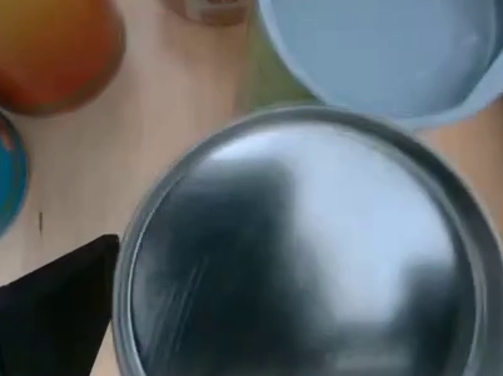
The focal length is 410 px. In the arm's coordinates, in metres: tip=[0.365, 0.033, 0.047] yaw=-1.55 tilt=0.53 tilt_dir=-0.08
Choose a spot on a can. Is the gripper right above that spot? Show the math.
Can: at (5, 14)
Spot straight below the gripper: (269, 249)
Gap right in the picture ≈ -0.068 m
Gap up in the picture ≈ 0.057 m
Picture right, in the arm's axes = (cos(yaw), sin(yaw)) = (cos(-1.55), sin(-1.55)) = (0.021, -1.000)
Picture up, in the arm's axes = (-sin(yaw), cos(yaw)) = (1.000, 0.021)
Move = gap right * picture right + gap up * picture up = -0.068 * (0.021, -1.000) + 0.057 * (1.000, 0.021) = (0.056, 0.069) m
New position = tip + move = (0.365, 0.033) + (0.056, 0.069) = (0.421, 0.102) m
Distance to move = sqrt(0.056^2 + 0.069^2) = 0.089 m
Lined up (within 0.02 m)? 0.089 >= 0.02, so no
